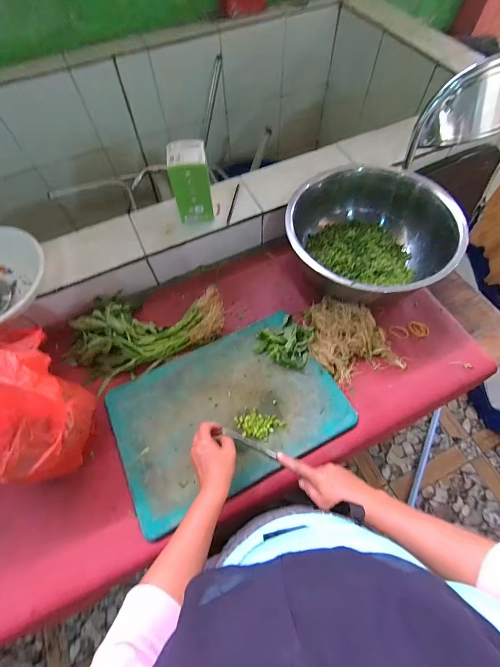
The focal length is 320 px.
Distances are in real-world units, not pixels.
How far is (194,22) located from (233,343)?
4.749 feet

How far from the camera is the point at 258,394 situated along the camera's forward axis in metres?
0.656

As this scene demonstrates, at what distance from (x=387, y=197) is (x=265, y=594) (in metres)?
0.780

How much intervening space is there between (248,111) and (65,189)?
3.194 feet

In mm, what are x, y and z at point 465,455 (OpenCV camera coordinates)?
(861, 488, 1268)

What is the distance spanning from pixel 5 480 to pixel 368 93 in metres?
1.862

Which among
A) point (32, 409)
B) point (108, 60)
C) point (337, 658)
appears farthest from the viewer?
point (108, 60)

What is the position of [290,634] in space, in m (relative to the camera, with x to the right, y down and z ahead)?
(0.026, 0.193, 0.204)

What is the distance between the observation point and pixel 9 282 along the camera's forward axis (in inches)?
27.16

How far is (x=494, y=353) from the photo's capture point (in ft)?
2.248

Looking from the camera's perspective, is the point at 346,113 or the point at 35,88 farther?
the point at 346,113

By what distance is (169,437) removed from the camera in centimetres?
62.4

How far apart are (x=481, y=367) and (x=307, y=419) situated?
0.397 m

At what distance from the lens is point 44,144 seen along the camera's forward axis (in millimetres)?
1359

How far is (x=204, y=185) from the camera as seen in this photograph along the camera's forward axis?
0.684 metres

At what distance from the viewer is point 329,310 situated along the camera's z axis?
0.716 m

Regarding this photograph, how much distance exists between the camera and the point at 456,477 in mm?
1230

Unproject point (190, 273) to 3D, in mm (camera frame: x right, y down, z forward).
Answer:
(-155, -156, 816)

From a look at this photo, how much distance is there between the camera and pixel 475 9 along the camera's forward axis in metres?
1.528

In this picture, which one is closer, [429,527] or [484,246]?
[429,527]

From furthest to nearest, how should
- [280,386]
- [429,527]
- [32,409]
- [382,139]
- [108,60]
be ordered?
1. [108,60]
2. [382,139]
3. [280,386]
4. [32,409]
5. [429,527]

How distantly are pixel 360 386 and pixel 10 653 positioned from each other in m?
1.370

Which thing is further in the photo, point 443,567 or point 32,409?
point 32,409
